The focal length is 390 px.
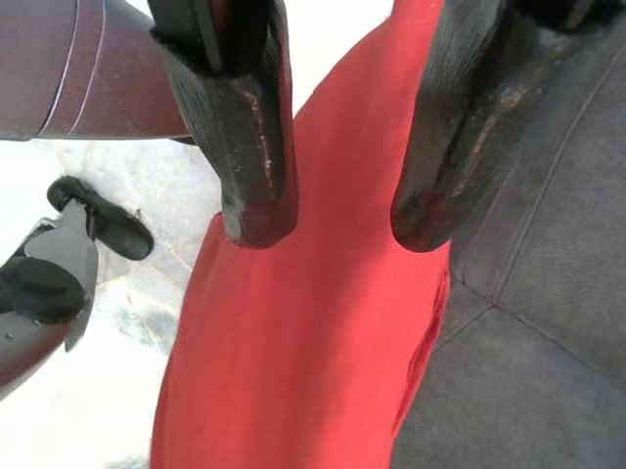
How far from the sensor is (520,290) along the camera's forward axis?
36.7 cm

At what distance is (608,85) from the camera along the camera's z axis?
35.0 cm

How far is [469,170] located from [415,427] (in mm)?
378

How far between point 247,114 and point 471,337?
14.78 inches

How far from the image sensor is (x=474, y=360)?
0.37m

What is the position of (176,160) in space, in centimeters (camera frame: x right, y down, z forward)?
(-23.6, -13.2, 64.8)

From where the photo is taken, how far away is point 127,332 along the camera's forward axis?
72.0 cm

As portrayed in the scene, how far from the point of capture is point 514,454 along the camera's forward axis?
1.196ft

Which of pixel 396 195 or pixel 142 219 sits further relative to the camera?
pixel 142 219

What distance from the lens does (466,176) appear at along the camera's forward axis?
64 millimetres

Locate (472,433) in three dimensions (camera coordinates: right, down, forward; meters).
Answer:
(0.151, 0.188, 0.366)

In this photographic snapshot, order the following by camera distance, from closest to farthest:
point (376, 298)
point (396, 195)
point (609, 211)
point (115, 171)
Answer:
point (396, 195) < point (376, 298) < point (609, 211) < point (115, 171)

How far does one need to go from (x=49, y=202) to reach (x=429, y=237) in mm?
728

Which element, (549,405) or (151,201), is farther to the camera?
(151,201)

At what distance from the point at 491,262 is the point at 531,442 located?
0.18 m

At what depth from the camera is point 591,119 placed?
13.84 inches

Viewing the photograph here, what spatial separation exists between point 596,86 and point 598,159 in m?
0.07

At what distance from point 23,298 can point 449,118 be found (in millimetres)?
433

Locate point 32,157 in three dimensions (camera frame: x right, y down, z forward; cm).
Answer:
(-46.0, -13.2, 61.6)

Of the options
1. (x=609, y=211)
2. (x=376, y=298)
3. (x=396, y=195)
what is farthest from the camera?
(x=609, y=211)

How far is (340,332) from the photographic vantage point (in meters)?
0.12

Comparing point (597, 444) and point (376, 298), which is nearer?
point (376, 298)

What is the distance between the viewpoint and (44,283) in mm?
388
